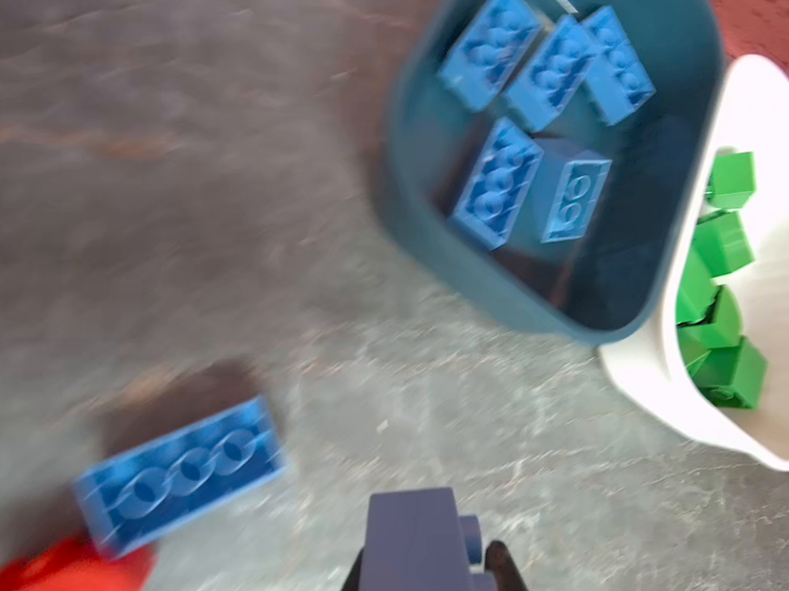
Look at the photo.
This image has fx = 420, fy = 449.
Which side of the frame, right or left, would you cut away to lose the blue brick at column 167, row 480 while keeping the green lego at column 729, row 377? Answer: Left
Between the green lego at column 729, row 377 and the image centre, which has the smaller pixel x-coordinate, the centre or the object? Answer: The centre
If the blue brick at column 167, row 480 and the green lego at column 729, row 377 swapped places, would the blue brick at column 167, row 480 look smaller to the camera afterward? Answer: Yes
